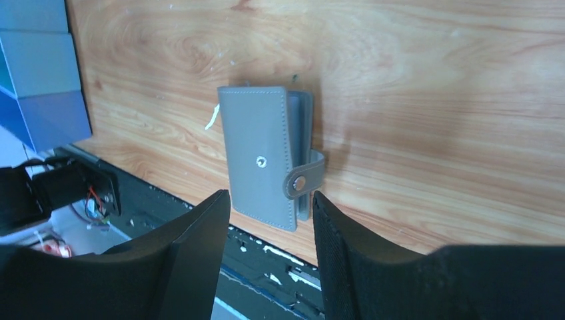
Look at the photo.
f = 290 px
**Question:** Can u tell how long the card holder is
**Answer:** 10.3 cm

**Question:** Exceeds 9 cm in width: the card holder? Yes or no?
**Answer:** no

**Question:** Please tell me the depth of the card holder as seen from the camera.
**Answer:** 20.1 cm

